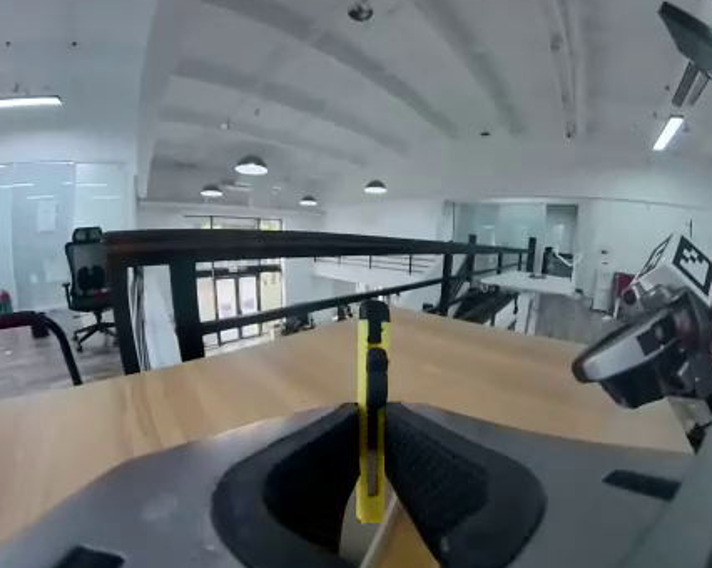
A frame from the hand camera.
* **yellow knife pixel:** (368,415)
